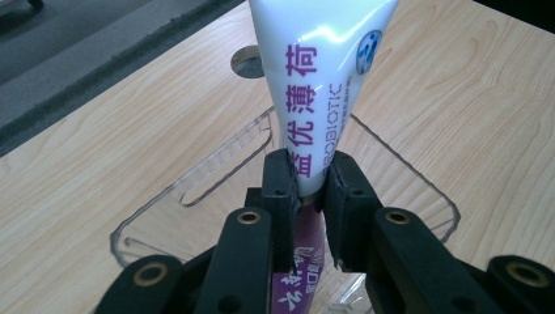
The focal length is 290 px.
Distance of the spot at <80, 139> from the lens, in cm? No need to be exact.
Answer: 26 cm.
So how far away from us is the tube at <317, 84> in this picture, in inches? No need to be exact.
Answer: 3 in.
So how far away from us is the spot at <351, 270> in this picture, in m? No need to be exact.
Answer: 0.08 m.
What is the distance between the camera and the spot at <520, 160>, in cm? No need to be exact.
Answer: 24 cm.
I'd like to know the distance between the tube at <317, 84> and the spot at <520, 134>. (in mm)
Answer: 273 mm.
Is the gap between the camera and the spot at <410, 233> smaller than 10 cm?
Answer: Yes.
